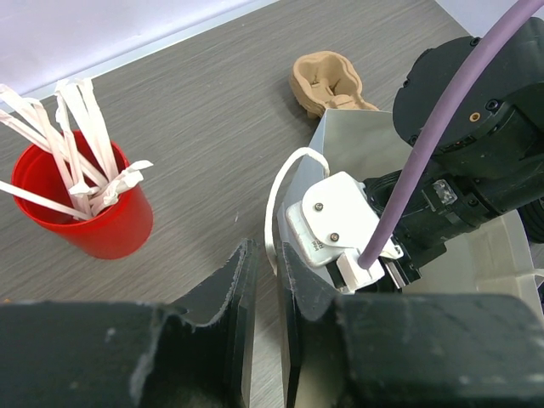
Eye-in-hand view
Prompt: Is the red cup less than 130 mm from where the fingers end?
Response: no

